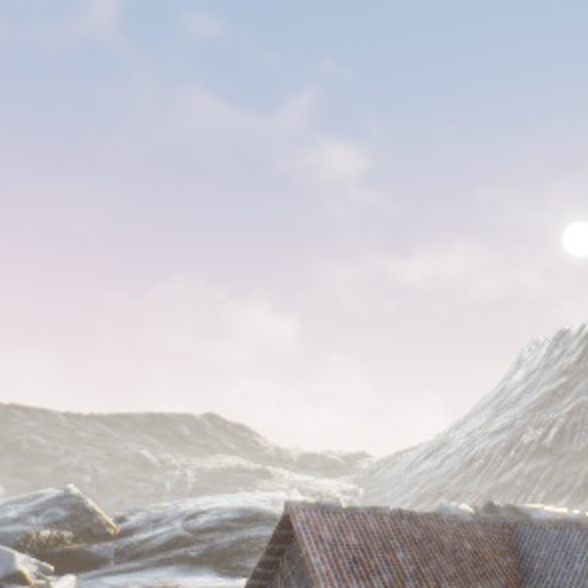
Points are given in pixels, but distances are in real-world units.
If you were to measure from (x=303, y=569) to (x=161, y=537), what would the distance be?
18.1 meters

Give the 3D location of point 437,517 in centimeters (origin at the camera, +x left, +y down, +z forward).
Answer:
(-430, 658, 1875)

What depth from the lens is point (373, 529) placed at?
17.1m

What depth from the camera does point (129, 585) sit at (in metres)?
27.3

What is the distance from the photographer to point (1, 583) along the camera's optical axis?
25191 mm

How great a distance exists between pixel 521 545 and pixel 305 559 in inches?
266

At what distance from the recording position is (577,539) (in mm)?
17288

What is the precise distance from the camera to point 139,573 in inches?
1186

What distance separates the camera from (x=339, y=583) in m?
15.0

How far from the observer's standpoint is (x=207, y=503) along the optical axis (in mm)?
37710

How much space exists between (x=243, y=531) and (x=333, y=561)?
18.8 metres

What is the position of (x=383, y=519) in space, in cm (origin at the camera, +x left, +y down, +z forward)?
(-255, 621, 1770)

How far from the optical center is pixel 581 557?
1667cm

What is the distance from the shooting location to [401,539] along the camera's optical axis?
56.7 feet

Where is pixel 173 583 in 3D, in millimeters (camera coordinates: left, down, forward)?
(4749, 11842, 27188)
